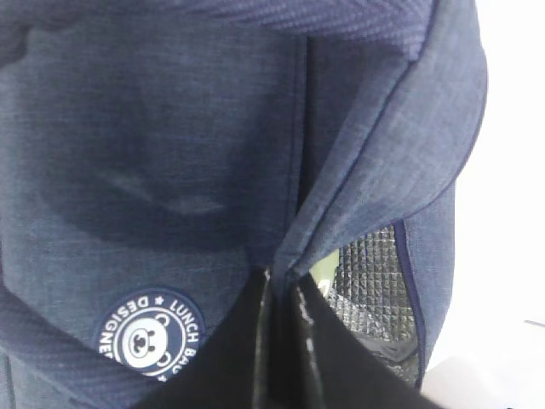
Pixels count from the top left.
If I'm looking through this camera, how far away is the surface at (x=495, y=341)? 63.3 cm
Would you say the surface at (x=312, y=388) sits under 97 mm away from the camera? Yes
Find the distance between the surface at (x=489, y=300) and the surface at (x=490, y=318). 2.9 cm
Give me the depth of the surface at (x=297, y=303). 9.7 cm
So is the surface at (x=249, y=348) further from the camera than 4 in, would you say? No
